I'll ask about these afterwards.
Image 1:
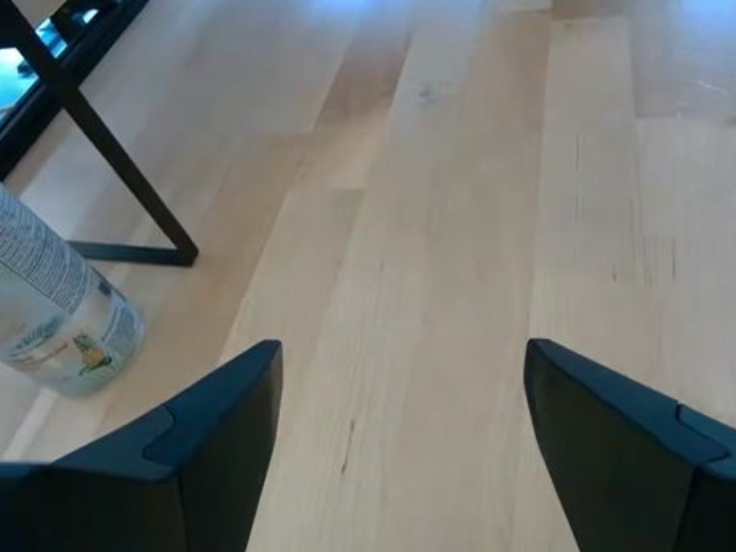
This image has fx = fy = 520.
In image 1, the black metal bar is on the left.
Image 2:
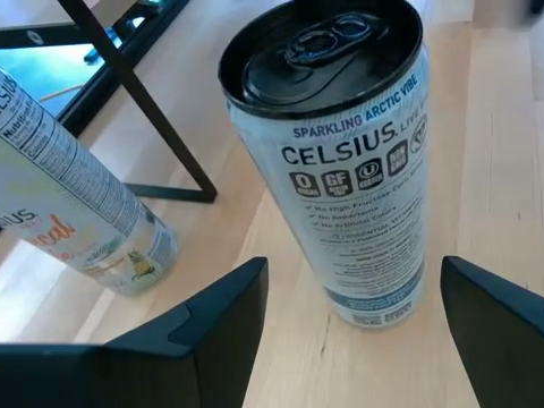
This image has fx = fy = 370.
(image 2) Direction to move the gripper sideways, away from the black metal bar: right.
